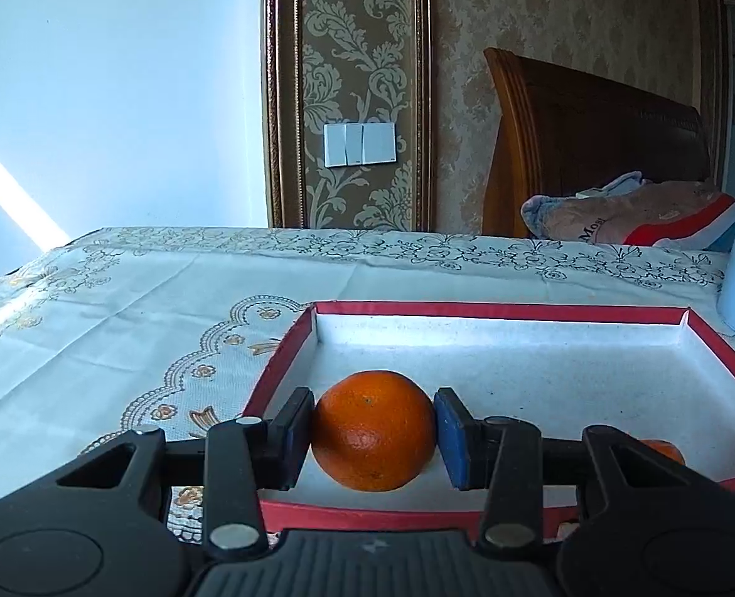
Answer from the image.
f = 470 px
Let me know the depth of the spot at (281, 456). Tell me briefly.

Depth: 0.11 m.

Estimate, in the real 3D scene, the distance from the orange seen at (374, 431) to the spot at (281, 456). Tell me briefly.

Around 0.04 m, point to point.

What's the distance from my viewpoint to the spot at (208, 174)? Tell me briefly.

Roughly 0.87 m.

